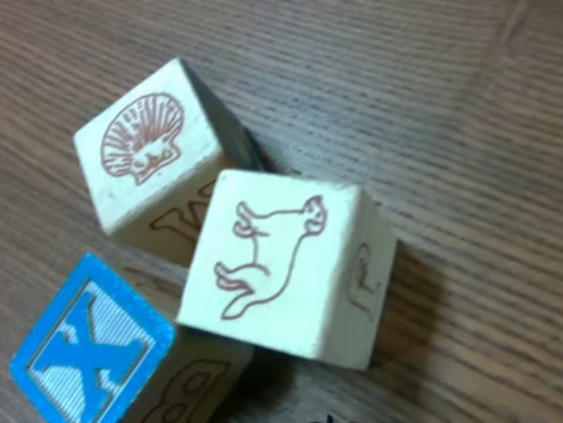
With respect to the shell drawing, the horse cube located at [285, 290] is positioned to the right in the frame.
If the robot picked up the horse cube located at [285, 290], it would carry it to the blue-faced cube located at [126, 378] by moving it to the left in the frame.
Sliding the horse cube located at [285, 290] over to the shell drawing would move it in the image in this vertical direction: up.
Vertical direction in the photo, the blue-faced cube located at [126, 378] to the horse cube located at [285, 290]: up.
